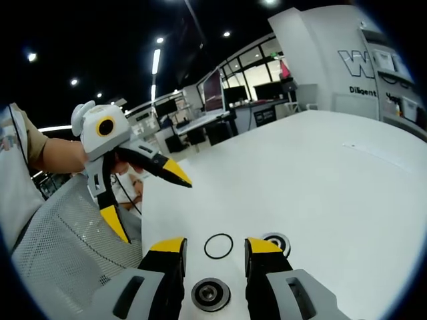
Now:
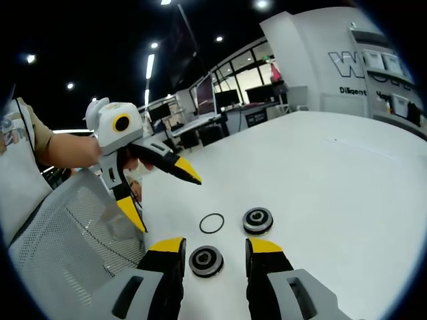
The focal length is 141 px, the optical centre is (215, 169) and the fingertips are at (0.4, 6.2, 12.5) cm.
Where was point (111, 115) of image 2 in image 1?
[94, 119]
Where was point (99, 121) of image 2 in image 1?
[83, 125]
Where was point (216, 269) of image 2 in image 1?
[223, 305]
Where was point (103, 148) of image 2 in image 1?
[88, 154]
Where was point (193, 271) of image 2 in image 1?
[198, 306]
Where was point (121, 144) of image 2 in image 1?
[107, 148]
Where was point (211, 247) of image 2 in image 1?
[216, 279]
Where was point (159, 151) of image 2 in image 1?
[146, 153]
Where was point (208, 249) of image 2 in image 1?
[213, 283]
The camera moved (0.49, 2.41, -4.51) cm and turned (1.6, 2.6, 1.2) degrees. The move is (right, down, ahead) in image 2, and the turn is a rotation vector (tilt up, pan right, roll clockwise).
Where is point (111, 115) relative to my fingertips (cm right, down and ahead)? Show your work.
In image 1: (94, 119)
Lens distortion: too large to triangulate
Estimated depth ≈ 13.7 cm
Right of the camera ≈ -13.5 cm
Down from the camera ≈ -7.0 cm
From the fingertips = (right, down, depth) - fingertips = (-13.5, -7.0, 13.7) - (0.4, 6.2, 12.5) = (-13.9, -13.2, 1.2) cm
Would the fingertips close on that exact spot? no
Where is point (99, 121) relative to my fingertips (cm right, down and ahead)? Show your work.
In image 1: (83, 125)
Lens distortion: too large to triangulate
Estimated depth ≈ 13.1 cm
Right of the camera ≈ -15.3 cm
Down from the camera ≈ -6.4 cm
From the fingertips = (right, down, depth) - fingertips = (-15.3, -6.4, 13.1) - (0.4, 6.2, 12.5) = (-15.7, -12.6, 0.6) cm
Would the fingertips close on that exact spot? no
